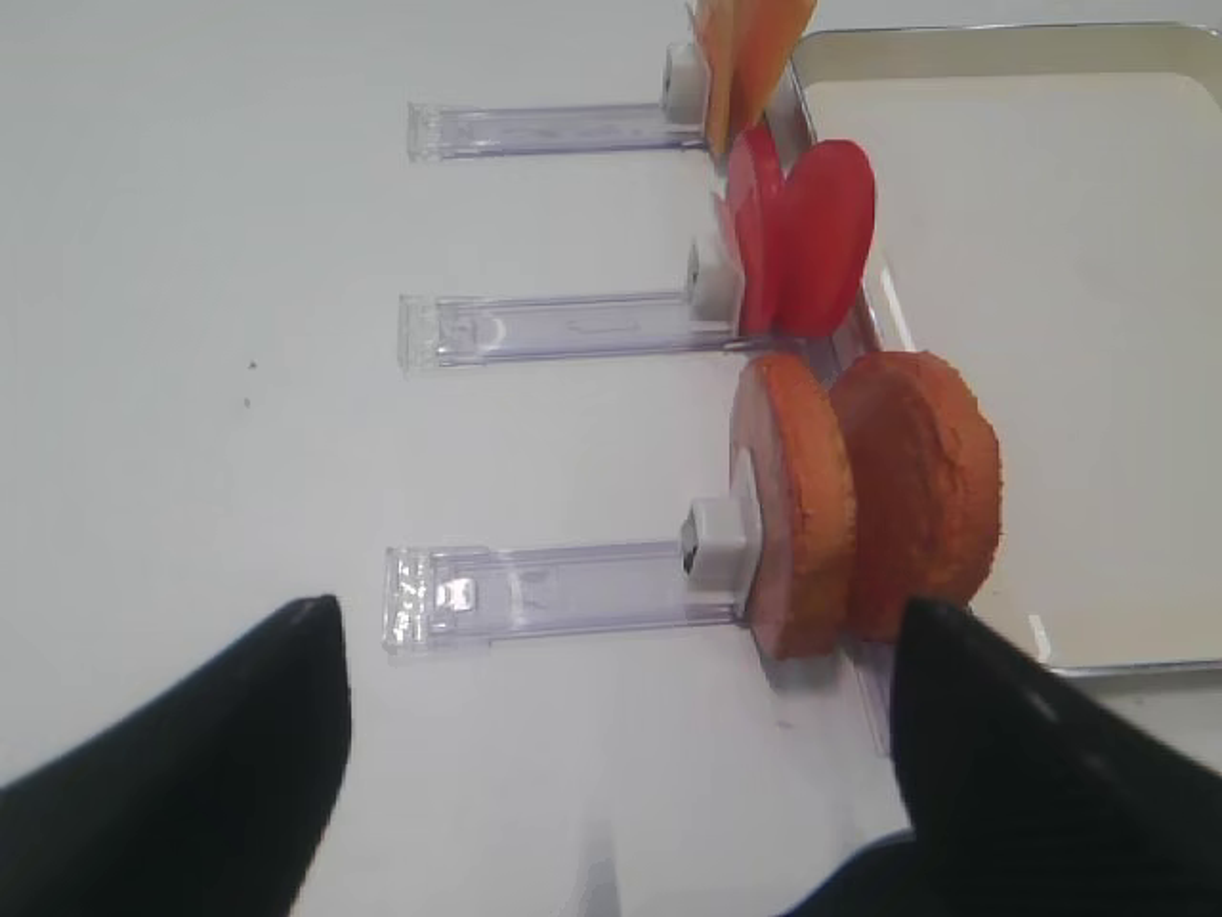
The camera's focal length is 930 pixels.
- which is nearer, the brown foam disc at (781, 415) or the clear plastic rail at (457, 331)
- The brown foam disc
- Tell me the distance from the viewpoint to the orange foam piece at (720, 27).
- 45.1 cm
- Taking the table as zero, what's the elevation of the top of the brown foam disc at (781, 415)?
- 9.9 cm
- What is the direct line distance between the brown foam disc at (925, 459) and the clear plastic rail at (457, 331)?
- 21.9 cm
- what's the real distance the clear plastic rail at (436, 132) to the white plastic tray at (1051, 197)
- 31.4 cm
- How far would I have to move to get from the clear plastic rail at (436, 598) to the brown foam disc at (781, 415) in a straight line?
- 14.7 cm
